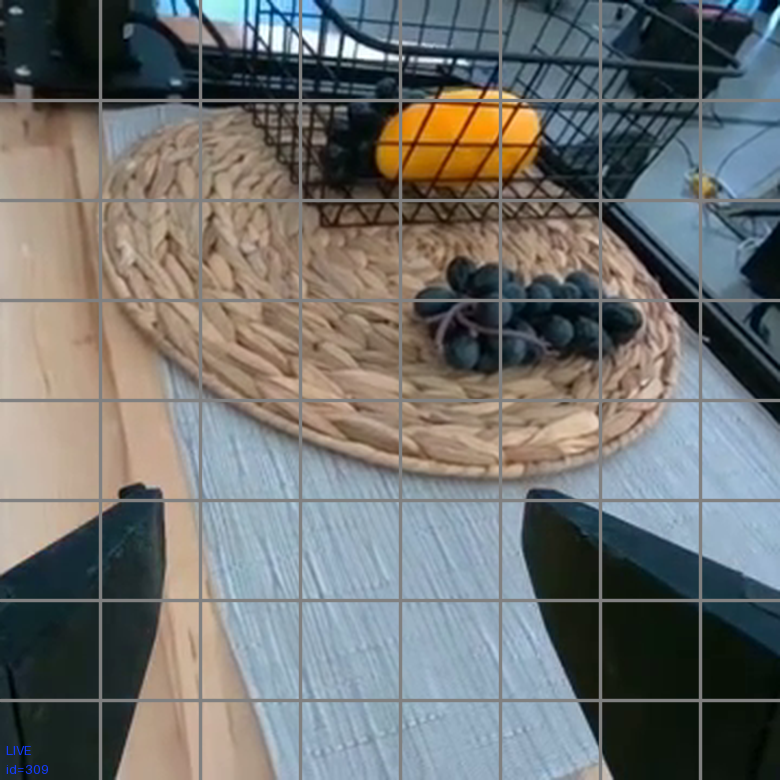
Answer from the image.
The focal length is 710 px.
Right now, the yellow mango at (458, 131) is 15 inches from the gripper tips.
